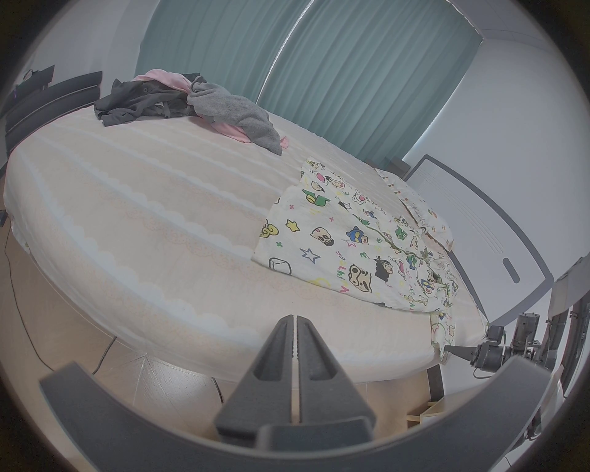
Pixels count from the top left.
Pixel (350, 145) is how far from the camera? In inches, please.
58.2 in
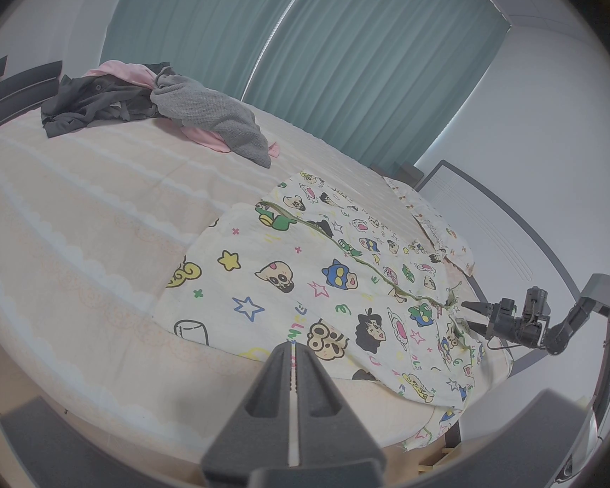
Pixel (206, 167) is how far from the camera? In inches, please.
10.6 in
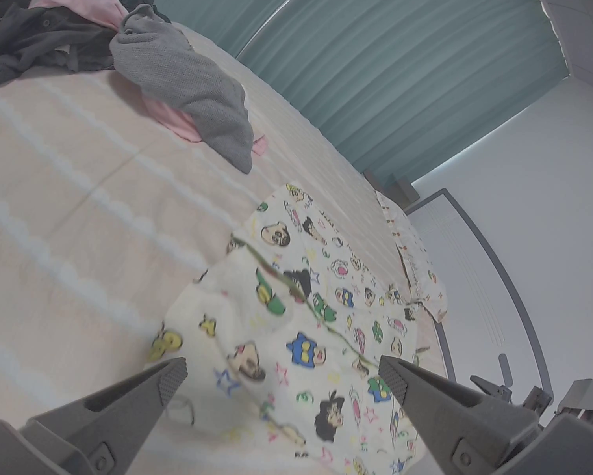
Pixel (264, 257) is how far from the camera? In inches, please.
9.4 in
